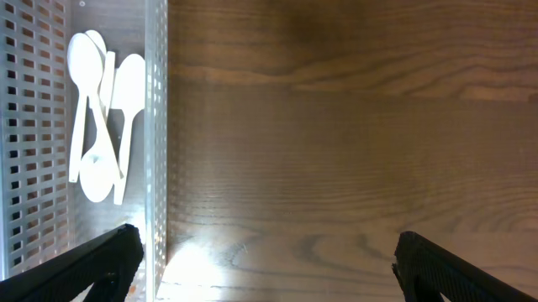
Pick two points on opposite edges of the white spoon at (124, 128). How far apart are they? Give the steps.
Physical size ≈ 17.0 cm
Opposite edges: (116, 204), (133, 55)
Size in the image = √((133 − 116)² + (204 − 55)²) = 150 px
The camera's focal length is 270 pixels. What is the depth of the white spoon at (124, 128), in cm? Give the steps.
Depth = focal length × physical size ÷ size in the image = 270 × 17.0 ÷ 150 = 30.6 cm
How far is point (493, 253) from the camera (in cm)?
37.4
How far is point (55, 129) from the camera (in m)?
0.28
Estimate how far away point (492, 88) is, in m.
0.36
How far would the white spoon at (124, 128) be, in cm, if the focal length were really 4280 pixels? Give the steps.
Depth = focal length × physical size ÷ size in the image = 4280 × 17.0 ÷ 150 = 485.1 cm
